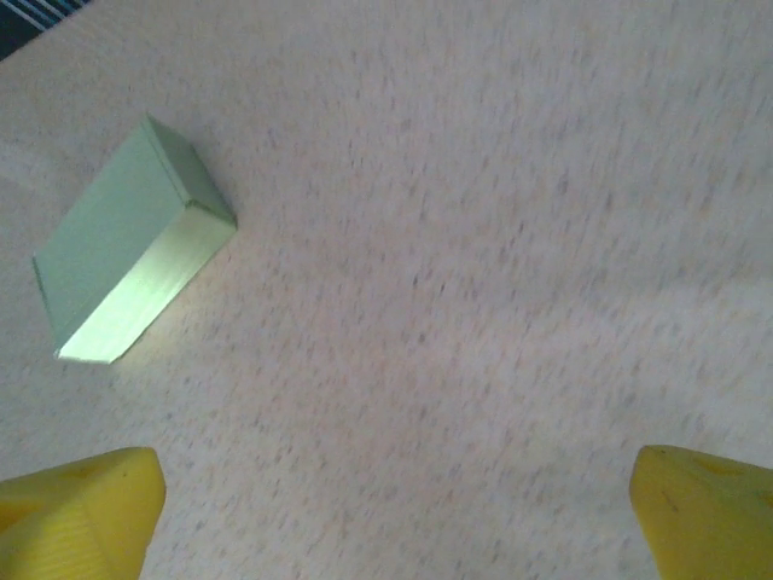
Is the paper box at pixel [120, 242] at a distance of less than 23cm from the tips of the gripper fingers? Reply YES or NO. NO
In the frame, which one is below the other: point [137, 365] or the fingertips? the fingertips
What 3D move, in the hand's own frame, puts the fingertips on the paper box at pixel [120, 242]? left by 18.3cm, down by 3.6cm, forward by 23.0cm
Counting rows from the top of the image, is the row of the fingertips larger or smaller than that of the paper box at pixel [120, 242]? larger
